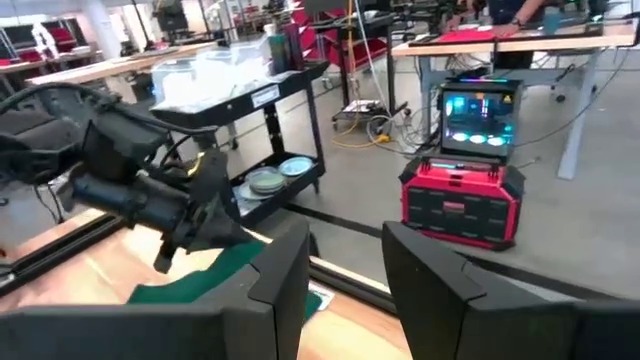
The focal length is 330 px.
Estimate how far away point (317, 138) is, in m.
2.160
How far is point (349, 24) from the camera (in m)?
2.843
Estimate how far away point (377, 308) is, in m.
0.445
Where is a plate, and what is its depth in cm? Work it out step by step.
Pixel: (296, 165)
Opposite edges: (280, 171), (311, 161)
Apparent span = √((311 - 280)² + (171 - 161)²) = 33 px
Physical span ≈ 21.6 cm
Depth = focal length · physical span / apparent span = 330 · 21.6 / 33 = 216.0 cm
